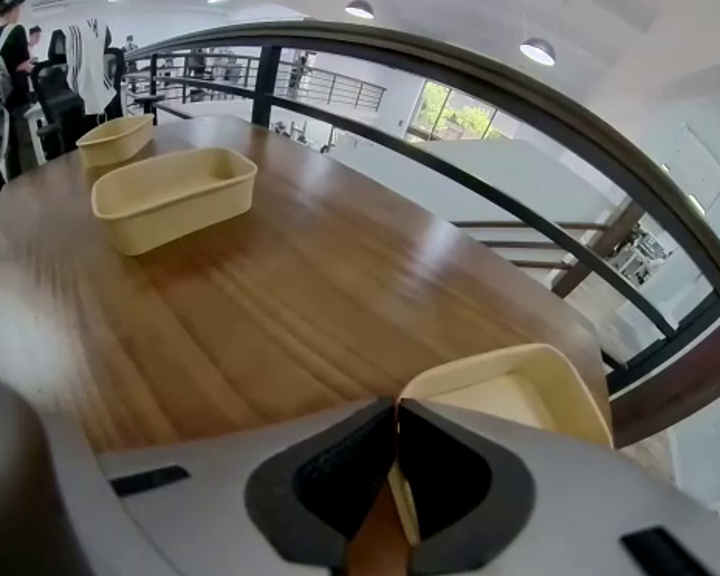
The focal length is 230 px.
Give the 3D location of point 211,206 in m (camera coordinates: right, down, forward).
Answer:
(-0.150, -0.079, 0.213)

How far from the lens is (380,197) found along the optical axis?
0.36m

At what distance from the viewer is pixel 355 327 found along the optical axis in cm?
18.7

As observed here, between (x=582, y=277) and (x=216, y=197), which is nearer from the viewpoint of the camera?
(x=216, y=197)

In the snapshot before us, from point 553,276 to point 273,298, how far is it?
7.368ft

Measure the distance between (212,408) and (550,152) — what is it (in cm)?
211.0

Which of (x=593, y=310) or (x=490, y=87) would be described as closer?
(x=490, y=87)

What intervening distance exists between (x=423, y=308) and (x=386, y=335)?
2.08 inches

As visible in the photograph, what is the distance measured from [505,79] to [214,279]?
0.52 m

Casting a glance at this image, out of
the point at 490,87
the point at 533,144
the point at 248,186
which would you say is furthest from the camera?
the point at 533,144

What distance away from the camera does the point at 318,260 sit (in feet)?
0.75

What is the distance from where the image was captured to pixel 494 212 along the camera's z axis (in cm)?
166.1

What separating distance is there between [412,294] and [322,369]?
0.12 meters

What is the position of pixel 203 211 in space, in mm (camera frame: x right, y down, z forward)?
(-156, -74, 208)

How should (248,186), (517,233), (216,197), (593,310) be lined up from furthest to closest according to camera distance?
(593,310)
(517,233)
(248,186)
(216,197)

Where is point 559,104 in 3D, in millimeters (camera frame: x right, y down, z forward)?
(326, -321, 244)

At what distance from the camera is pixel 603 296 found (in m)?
2.19

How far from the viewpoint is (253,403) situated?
13.2 centimetres

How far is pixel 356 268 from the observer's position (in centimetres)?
23.5

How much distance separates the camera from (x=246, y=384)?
0.455ft

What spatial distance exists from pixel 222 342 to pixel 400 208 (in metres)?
0.30

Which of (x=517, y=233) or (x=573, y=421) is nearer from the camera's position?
(x=573, y=421)

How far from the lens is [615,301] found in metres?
2.20
